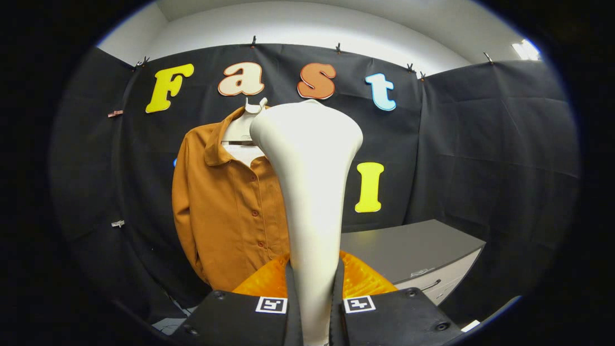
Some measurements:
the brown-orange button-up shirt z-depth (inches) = 16.2
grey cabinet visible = Yes
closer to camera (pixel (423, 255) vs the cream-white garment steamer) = cream-white garment steamer
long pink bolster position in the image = Can't see any long pink bolster
